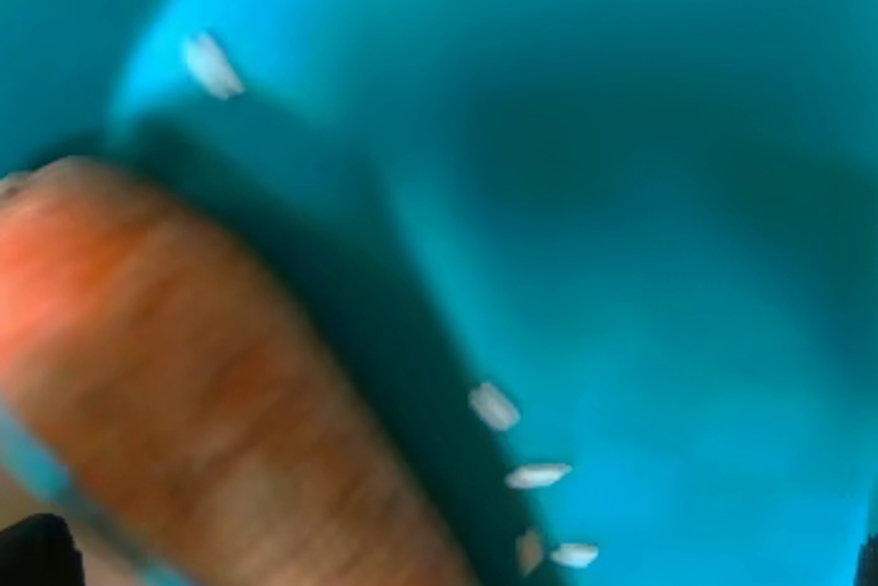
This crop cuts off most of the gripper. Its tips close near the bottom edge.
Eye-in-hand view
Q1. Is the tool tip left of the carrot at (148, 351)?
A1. No

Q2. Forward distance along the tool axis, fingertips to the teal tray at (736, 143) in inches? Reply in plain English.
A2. The teal tray at (736, 143) lies ahead of the gripper tips, along the gripper axis, by 0.3 inches.

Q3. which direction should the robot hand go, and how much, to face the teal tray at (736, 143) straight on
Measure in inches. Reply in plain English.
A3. Before approaching the teal tray at (736, 143), the arm must first move 1.1 inches right and 1.9 inches up.

